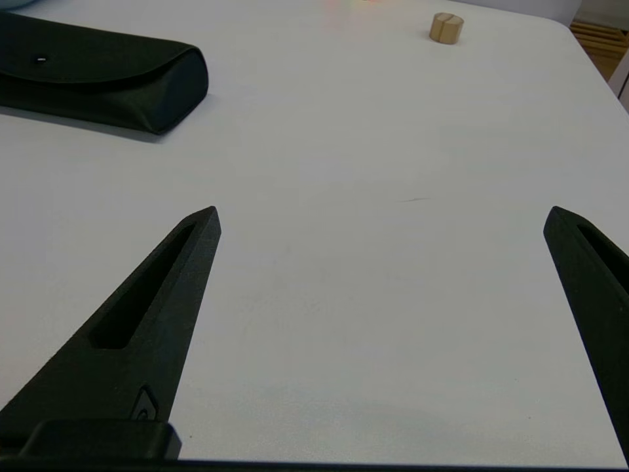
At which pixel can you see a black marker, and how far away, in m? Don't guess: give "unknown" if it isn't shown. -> unknown
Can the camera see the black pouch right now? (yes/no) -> yes
